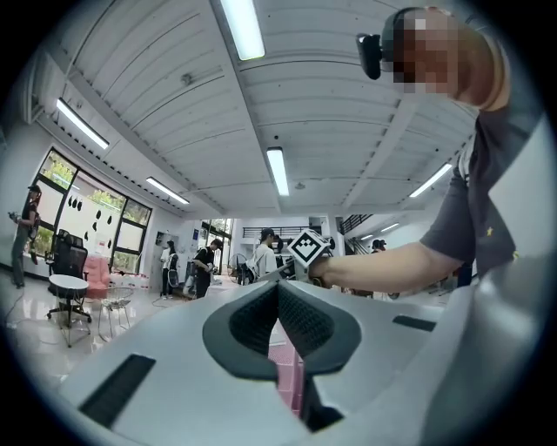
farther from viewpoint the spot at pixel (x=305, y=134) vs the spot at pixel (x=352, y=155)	The spot at pixel (x=352, y=155)
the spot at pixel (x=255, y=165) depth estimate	2.31 metres
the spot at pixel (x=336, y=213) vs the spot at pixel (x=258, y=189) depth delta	0.64 metres
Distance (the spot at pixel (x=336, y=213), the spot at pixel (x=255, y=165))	2.72 metres
